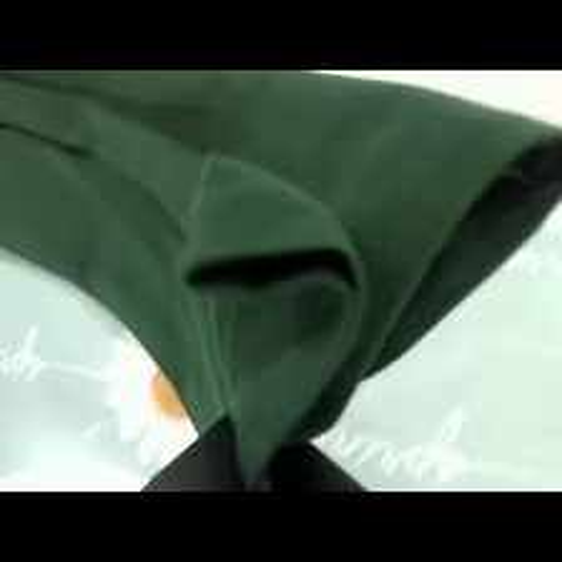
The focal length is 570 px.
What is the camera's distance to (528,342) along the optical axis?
0.301 metres

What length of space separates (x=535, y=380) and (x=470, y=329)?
0.135 ft

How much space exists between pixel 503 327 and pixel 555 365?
31 mm

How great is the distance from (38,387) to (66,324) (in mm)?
66

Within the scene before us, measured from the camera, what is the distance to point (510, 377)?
1.014 ft

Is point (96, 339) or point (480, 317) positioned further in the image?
point (96, 339)

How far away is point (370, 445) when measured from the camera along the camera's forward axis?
35.7 cm

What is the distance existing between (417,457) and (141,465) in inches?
8.28

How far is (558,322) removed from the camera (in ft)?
0.961

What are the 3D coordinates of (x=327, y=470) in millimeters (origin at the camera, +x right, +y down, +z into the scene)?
(21, 39, 142)

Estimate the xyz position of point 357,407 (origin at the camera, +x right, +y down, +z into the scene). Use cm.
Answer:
(7.1, 5.9, 35.7)

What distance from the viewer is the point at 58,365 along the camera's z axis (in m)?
0.468

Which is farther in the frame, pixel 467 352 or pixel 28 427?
pixel 28 427

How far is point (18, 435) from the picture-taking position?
0.502 meters

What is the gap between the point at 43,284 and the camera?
1.510ft

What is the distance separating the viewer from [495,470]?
0.324m

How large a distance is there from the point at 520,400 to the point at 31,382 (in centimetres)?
37.2

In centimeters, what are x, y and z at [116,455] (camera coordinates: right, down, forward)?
(-10.0, 11.3, 45.4)

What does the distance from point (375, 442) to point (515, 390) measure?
8.8cm

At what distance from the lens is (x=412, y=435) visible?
0.343 meters
